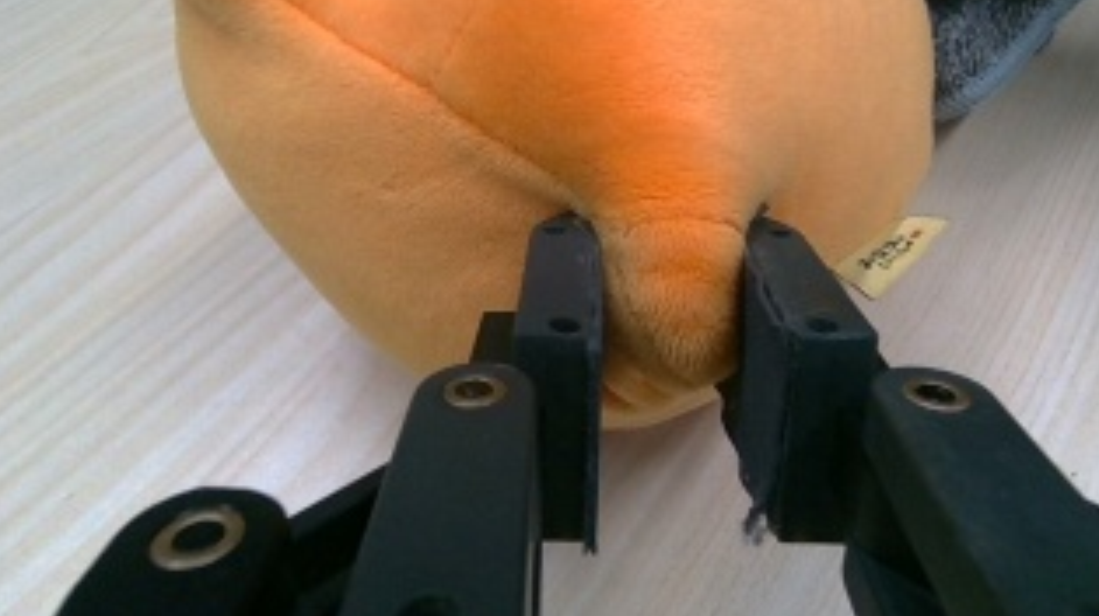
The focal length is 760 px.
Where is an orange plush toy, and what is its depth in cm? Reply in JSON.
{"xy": [530, 19], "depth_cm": 10.8}
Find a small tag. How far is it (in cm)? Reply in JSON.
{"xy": [876, 267], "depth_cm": 18.7}
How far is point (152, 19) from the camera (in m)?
0.263
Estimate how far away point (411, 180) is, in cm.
10.0
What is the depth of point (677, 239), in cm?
9.0
